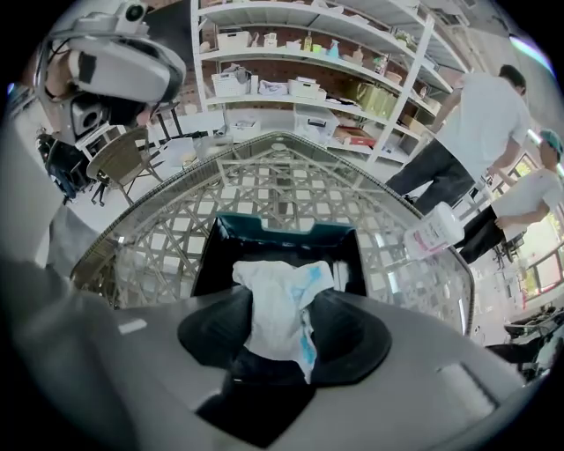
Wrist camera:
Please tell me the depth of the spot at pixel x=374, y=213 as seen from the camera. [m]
around 0.202 meters
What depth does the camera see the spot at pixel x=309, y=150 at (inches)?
around 11.1 inches
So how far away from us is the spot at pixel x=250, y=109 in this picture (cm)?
around 138.1 centimeters
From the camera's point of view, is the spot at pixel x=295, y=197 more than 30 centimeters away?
no
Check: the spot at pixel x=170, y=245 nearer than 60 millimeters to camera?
no
